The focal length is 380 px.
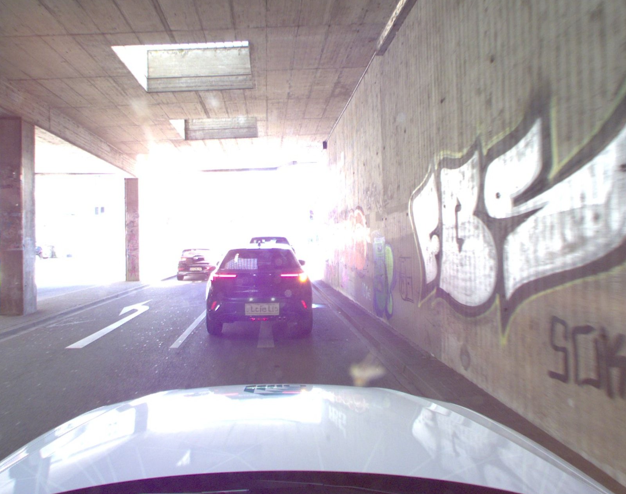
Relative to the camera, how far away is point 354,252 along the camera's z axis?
30.4 ft

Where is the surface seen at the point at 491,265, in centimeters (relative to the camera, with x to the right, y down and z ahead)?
(161, 17, 371)

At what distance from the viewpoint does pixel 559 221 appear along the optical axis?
9.50 feet

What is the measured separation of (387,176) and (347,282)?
167 inches

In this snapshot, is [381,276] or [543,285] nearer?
[543,285]

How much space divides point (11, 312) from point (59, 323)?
1214mm

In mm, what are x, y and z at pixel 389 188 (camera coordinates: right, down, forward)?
(1226, -957, 6456)

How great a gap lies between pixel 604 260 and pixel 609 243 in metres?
0.11

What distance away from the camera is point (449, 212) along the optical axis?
4.48 m

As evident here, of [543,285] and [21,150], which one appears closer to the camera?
[543,285]

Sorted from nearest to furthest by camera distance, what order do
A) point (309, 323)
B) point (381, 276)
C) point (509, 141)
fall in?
1. point (509, 141)
2. point (309, 323)
3. point (381, 276)

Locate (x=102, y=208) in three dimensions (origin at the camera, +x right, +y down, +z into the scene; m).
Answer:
(-28.82, -5.23, 48.83)

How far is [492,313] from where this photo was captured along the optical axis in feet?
12.3

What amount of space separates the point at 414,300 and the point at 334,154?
6923mm

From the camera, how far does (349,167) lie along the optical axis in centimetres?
960

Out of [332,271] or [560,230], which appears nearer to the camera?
[560,230]

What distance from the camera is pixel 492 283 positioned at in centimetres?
372

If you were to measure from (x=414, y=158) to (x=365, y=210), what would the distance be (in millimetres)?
2745

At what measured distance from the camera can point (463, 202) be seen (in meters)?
4.18

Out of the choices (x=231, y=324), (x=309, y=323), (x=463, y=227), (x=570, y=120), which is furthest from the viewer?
(x=309, y=323)

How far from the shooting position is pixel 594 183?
8.49ft

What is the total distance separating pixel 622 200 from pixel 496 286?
1.40m

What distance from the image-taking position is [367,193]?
310 inches
